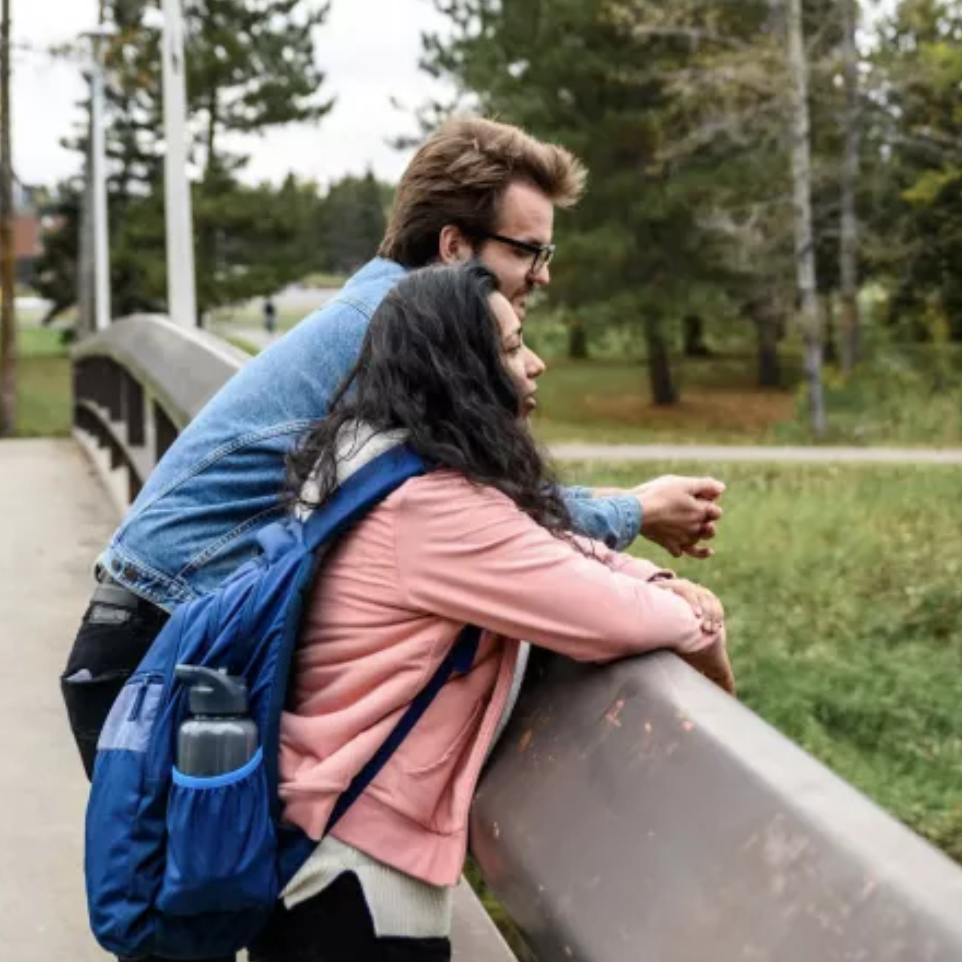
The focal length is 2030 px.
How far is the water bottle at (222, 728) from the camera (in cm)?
223.6
